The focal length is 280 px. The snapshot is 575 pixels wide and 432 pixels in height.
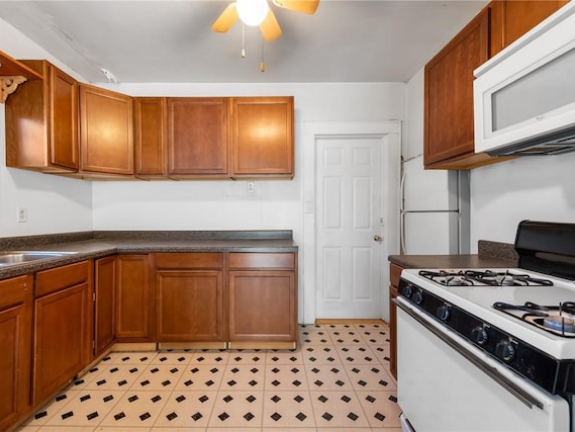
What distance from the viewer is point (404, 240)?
2803 millimetres

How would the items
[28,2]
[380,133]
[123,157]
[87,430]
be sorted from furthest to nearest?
[380,133] → [123,157] → [28,2] → [87,430]

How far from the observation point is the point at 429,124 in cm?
198

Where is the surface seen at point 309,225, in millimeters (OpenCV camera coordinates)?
(228, 96, 2939)

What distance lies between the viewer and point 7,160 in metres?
1.91

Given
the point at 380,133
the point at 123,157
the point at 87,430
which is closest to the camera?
the point at 87,430

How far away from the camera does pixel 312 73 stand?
273cm

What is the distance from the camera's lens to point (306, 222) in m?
2.94

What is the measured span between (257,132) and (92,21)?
1442 millimetres

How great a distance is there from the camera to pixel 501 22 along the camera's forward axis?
1.42 metres

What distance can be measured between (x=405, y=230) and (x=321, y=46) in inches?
72.9

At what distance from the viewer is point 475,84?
1.38 meters

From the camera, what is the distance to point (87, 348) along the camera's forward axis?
1.91 metres

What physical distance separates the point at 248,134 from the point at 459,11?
1.78 m

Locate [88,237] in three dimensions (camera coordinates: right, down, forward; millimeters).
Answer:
(-2040, 216, 2705)

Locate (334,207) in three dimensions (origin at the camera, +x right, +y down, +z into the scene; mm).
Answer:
(508, -89, 3031)

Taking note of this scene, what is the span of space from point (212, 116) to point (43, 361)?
2164 mm

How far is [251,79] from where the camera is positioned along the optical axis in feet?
9.23

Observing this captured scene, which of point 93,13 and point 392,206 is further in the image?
point 392,206

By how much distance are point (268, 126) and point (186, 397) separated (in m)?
2.21

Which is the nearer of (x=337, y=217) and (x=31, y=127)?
(x=31, y=127)

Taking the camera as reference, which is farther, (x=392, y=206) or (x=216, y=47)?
(x=392, y=206)

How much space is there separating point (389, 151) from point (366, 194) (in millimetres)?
514
